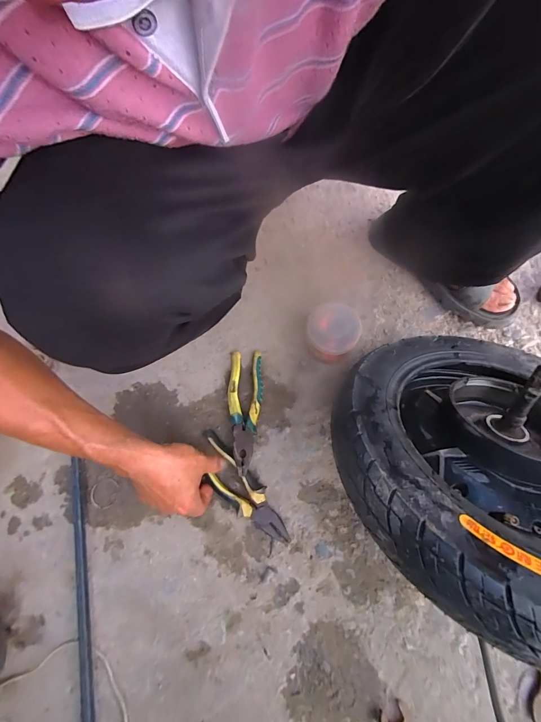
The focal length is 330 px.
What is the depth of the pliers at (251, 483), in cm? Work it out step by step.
Edges: (242, 415), (279, 541)
True size across the view ≈ 19.4 cm
Size in pixels = sqrt((279 - 242)^2 + (541 - 415)^2) = 131 px
Depth = focal length * true size / size in pixels = 330 * 19.4 / 131 = 48.9 cm
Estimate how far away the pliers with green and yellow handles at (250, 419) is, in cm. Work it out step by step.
Edges: (239, 352), (239, 475)
True size across the view ≈ 19.4 cm
Size in pixels = 475 - 352 = 123 px
Depth = focal length * true size / size in pixels = 330 * 19.4 / 123 = 52.0 cm
